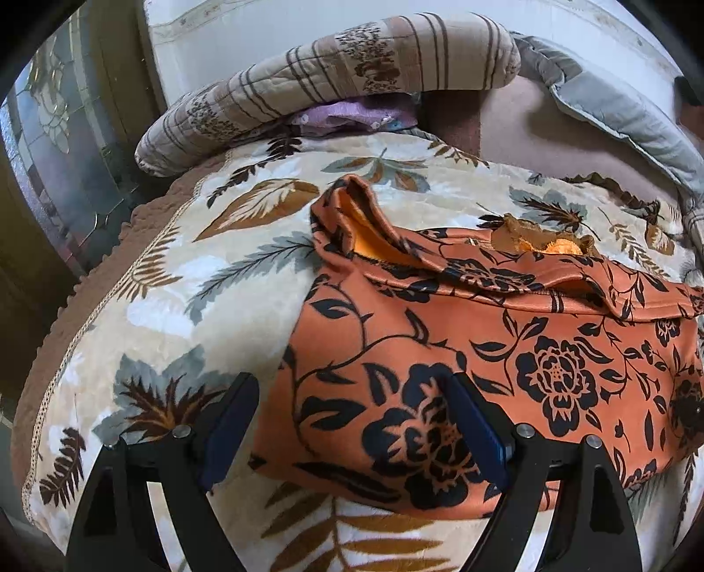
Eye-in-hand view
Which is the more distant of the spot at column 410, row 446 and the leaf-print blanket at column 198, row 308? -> leaf-print blanket at column 198, row 308
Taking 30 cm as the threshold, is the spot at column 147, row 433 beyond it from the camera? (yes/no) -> no
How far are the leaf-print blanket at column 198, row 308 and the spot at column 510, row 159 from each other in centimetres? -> 54.2
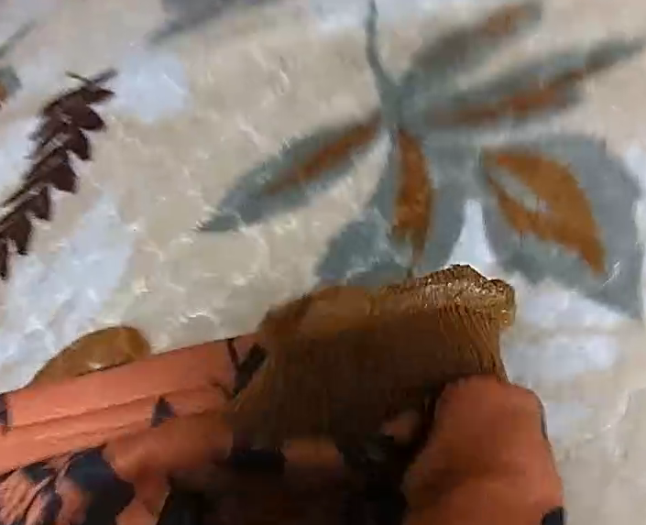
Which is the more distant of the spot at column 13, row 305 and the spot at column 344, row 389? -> spot at column 13, row 305
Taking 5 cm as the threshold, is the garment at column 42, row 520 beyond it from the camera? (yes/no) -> yes
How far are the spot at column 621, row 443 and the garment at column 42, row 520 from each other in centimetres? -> 14.7
